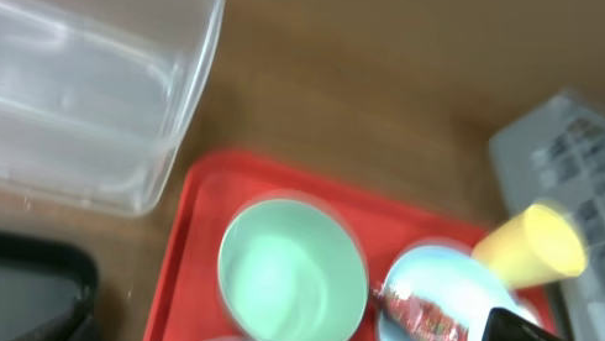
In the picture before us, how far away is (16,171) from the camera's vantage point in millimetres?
284

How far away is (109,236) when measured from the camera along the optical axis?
0.967 feet

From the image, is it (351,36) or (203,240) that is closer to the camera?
(203,240)

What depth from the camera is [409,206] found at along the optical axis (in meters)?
0.431

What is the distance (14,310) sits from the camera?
24.3 cm

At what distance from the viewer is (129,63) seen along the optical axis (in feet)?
1.263

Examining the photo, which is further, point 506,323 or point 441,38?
point 441,38

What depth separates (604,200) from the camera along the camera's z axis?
43.9cm

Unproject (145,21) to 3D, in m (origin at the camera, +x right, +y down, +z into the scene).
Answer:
(-0.147, -0.139, 0.375)

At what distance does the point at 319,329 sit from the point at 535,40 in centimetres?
52.4

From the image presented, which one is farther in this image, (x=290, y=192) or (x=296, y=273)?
(x=290, y=192)

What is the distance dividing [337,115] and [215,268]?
0.246 meters

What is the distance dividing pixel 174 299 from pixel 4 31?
11.02 inches

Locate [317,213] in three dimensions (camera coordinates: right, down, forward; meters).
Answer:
(0.013, 0.036, 0.334)

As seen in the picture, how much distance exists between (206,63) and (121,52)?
0.149 m

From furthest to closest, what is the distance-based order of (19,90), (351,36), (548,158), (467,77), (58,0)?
(467,77) → (351,36) → (548,158) → (58,0) → (19,90)

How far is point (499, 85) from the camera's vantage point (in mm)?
653

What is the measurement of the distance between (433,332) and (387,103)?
0.976 ft

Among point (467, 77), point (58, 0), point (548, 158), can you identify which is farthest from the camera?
point (467, 77)

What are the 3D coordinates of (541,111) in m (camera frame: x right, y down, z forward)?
(0.314, -0.077, 0.535)

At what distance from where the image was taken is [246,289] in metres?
0.314

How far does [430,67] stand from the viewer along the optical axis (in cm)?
63.2

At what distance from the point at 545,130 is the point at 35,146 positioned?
55.6 centimetres
